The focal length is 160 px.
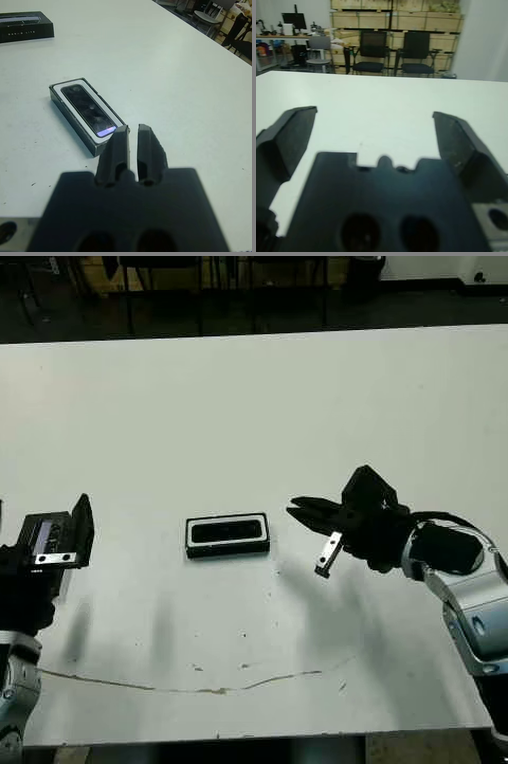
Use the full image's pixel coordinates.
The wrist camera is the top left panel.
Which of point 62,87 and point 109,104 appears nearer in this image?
point 62,87

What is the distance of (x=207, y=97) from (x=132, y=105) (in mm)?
169

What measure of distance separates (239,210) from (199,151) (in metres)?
0.082

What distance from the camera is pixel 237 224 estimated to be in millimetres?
161

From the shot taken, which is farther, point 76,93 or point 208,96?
point 208,96

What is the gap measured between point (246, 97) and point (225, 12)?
294.6 cm

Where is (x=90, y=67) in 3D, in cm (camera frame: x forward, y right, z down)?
(28.0, -6.0, -10.2)

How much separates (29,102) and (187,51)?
40.5 centimetres

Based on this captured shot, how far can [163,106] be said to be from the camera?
10.23 inches

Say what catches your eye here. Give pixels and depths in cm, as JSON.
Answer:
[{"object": "flat black rectangular lid", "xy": [14, 26], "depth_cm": 26.0}]

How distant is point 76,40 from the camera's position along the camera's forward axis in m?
0.327

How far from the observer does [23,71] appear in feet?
0.774

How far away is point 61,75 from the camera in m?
0.249

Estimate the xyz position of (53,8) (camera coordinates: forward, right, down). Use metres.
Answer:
(0.399, -0.177, -0.287)

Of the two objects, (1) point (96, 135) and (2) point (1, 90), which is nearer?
(1) point (96, 135)

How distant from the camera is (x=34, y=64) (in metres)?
0.251

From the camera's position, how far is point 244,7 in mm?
2223

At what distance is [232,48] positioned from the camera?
222.0 centimetres
